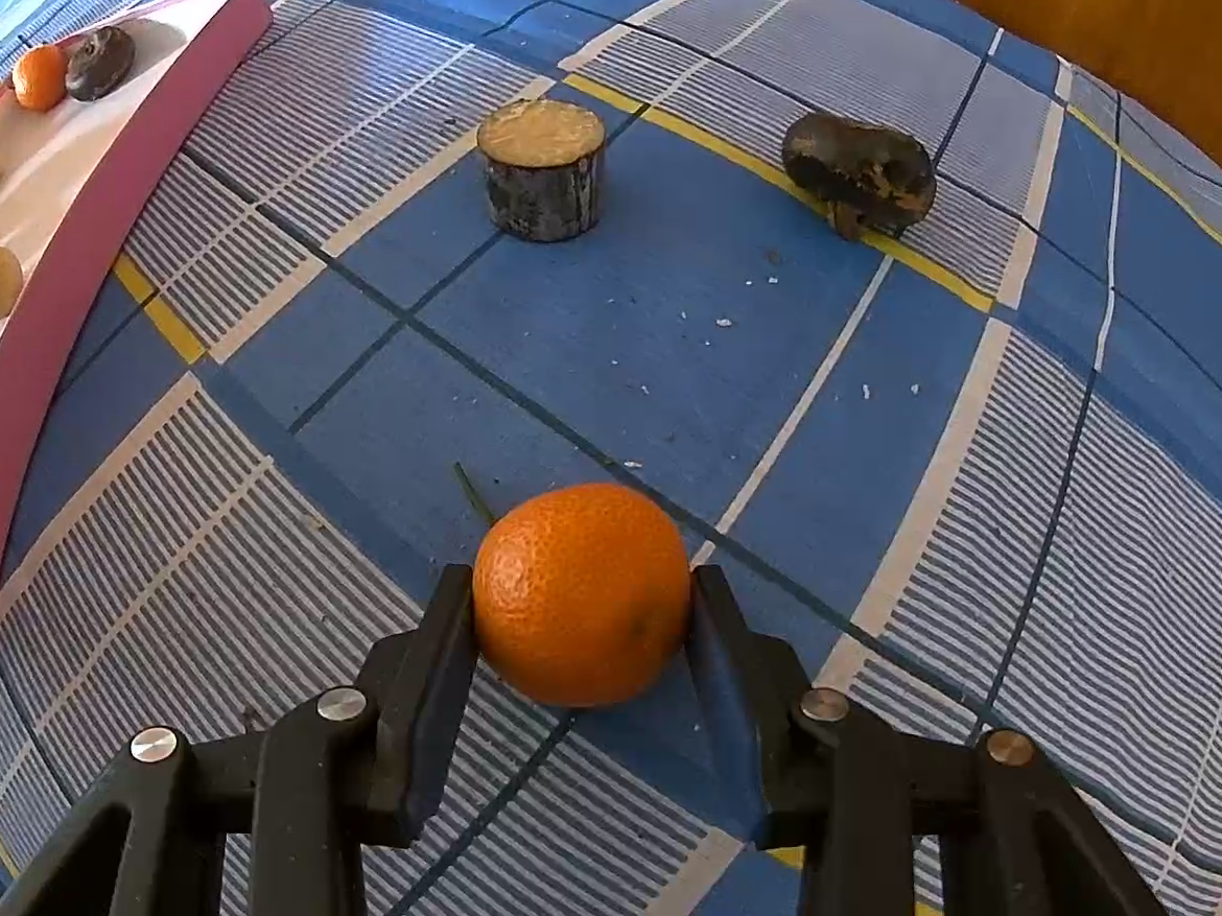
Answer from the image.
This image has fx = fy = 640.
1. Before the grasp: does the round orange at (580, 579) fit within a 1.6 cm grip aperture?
no
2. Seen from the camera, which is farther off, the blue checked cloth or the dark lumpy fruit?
dark lumpy fruit
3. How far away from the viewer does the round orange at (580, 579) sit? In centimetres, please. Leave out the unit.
10.0
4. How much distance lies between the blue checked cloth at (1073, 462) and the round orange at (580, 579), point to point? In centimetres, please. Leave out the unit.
14.5
